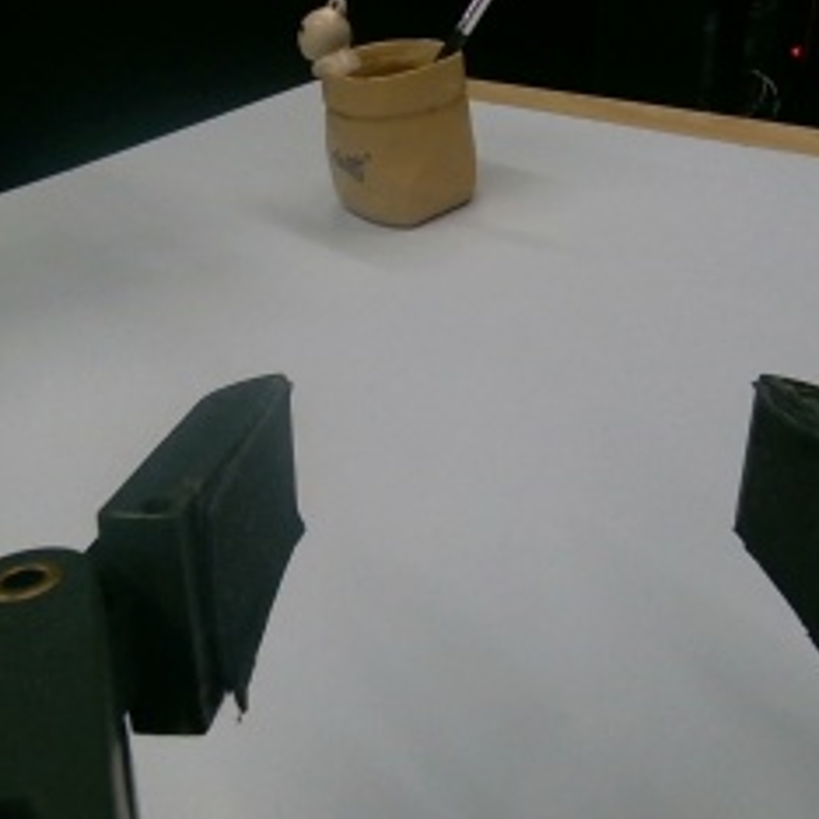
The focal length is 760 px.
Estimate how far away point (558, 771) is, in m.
0.163
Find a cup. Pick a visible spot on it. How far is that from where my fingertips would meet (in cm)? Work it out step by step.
Where the fingertips would meet: pixel (513, 443), depth ≈ 11.2 cm
Cup: pixel (400, 138), depth ≈ 37.1 cm
Ahead = object depth - fingertip depth = 37.1 - 11.2 = 25.9 cm
Right of the fingertips ≈ -3.5 cm
Down from the fingertips ≈ -13.4 cm
Straight-line distance = √(ahead² + right² + down²) = √(25.9² + (-3.5)² + (-13.4)²) = 29.4 cm
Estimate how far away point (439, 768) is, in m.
0.167
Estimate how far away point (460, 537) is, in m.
0.221
